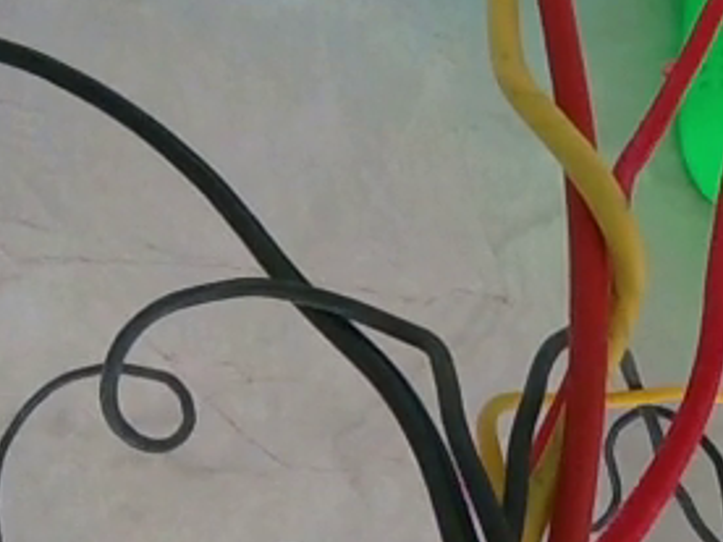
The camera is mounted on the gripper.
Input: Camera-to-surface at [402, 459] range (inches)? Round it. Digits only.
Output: 12
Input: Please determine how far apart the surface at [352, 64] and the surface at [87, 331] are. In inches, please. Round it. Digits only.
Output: 5
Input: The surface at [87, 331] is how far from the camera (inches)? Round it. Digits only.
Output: 9
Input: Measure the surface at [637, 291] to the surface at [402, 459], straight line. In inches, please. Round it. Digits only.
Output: 9
